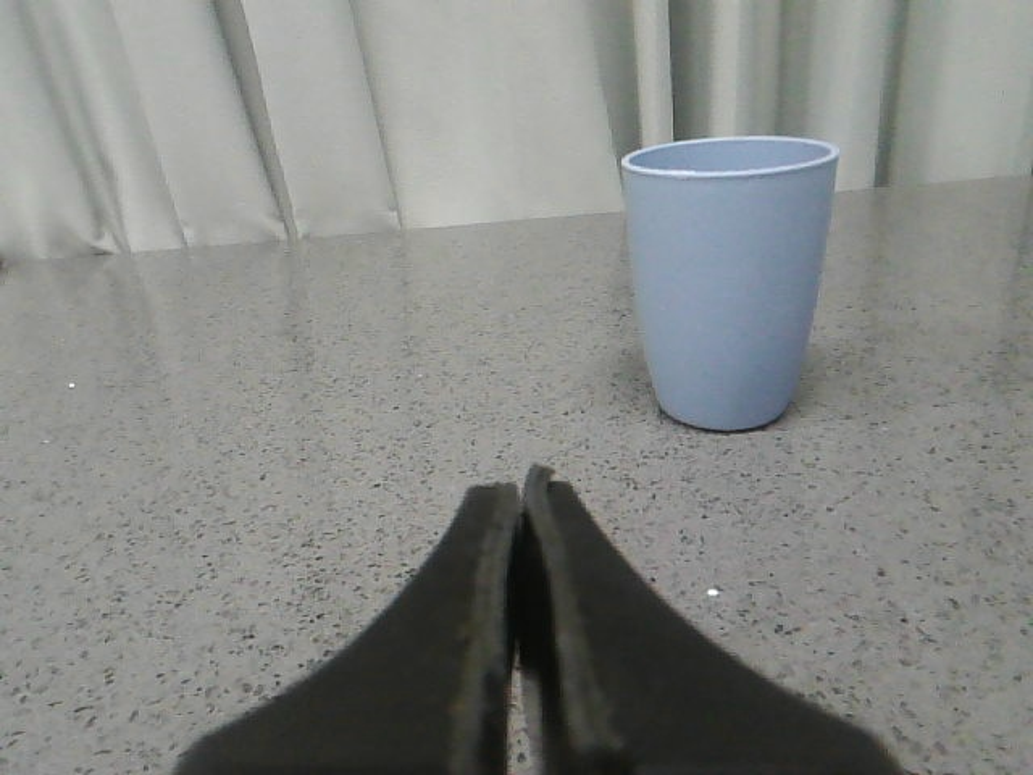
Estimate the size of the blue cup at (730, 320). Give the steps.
True size ~ 12.2 cm
Edge pixels: (730, 138), (730, 431)
Size in the image = 431 - 138 = 293 px
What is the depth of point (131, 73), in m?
0.614
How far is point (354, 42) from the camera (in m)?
0.615
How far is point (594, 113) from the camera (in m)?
0.645
